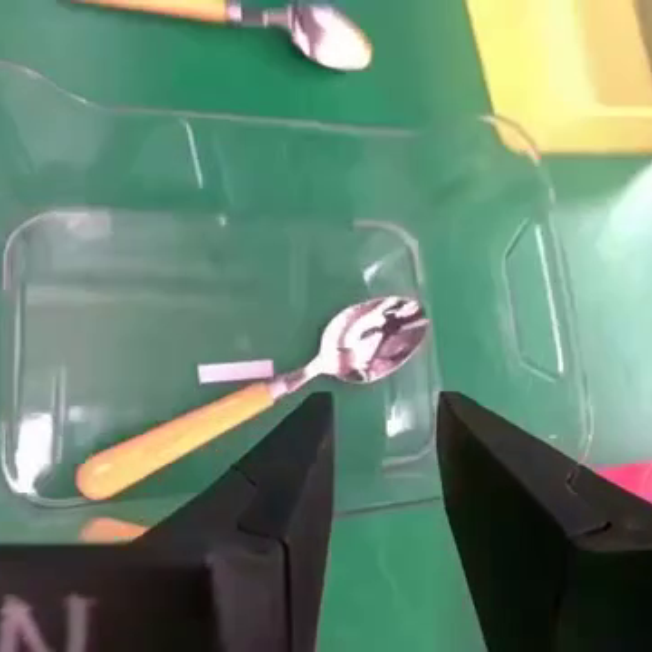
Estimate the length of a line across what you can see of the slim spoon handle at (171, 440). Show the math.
Actual size ≈ 9.9 cm
Opposite edges: (78, 487), (271, 391)
Size in the image = √((271 − 78)² + (487 − 391)²) = 216 px
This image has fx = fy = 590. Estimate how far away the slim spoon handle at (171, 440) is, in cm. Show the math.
Depth = focal length × actual size ÷ size in the image = 590 × 9.9 ÷ 216 = 27.0 cm
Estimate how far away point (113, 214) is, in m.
0.304
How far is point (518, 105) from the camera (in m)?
0.386
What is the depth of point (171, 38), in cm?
33.9
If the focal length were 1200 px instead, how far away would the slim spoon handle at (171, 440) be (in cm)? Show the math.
Depth = focal length × actual size ÷ size in the image = 1200 × 9.9 ÷ 216 = 55.0 cm
